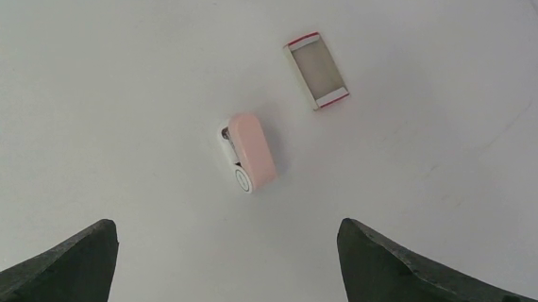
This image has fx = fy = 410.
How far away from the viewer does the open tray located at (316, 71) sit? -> Roughly 15.3 inches from the viewpoint.
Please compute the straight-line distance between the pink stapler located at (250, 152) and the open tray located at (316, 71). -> roughly 4.9 inches
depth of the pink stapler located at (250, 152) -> I'd say 12.8 inches.
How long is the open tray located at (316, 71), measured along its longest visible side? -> Best guess, 2.7 inches.
